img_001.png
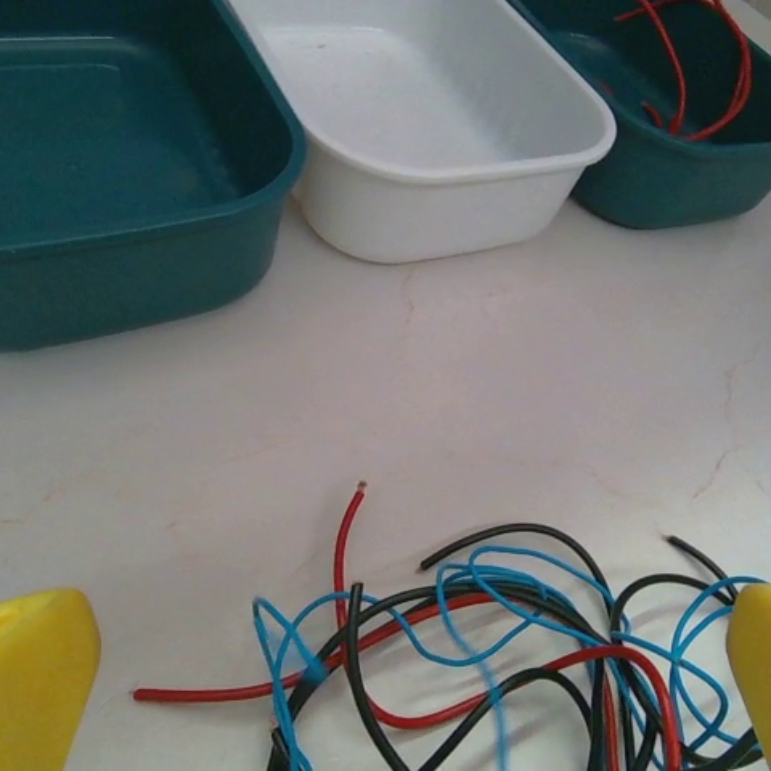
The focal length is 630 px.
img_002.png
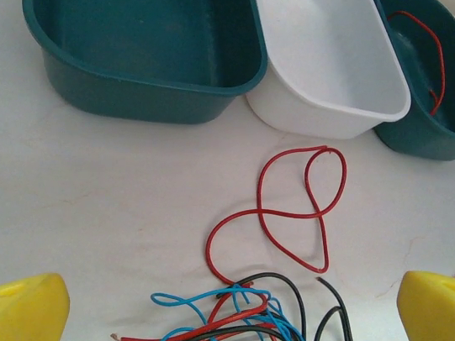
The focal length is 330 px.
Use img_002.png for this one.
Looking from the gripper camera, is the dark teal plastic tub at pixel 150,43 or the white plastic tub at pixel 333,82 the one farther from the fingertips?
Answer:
The white plastic tub
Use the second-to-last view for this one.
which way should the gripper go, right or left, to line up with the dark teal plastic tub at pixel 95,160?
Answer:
Left
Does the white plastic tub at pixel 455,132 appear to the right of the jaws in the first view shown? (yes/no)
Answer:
Yes
